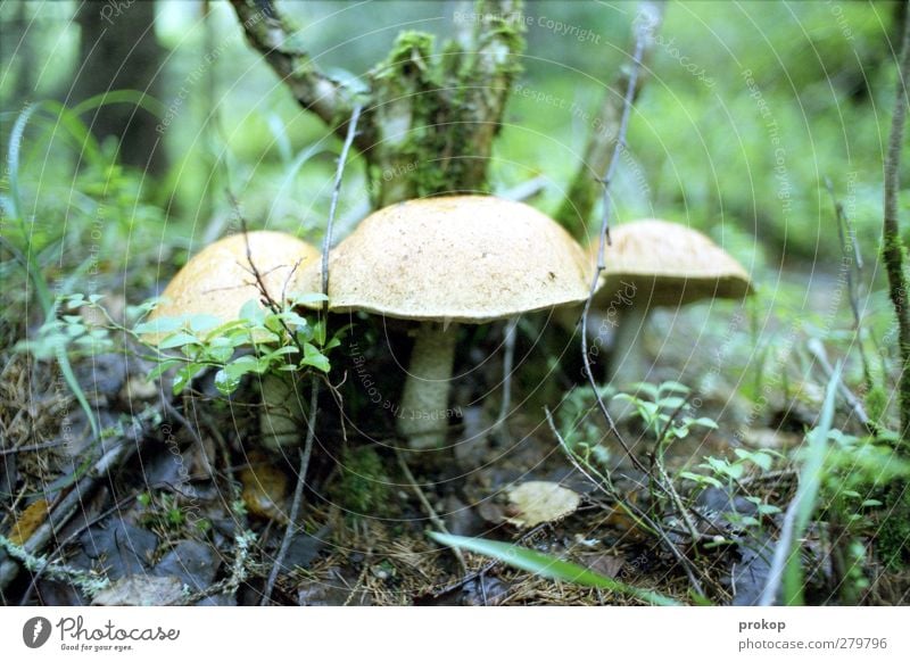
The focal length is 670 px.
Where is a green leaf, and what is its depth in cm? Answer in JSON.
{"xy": [549, 567], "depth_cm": 25.4}
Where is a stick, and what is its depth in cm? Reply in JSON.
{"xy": [314, 379], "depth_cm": 28.4}
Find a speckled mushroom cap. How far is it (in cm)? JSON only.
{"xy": [454, 262], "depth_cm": 27.2}
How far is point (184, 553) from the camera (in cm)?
26.5
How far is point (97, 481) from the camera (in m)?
0.283
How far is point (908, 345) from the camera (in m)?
0.280
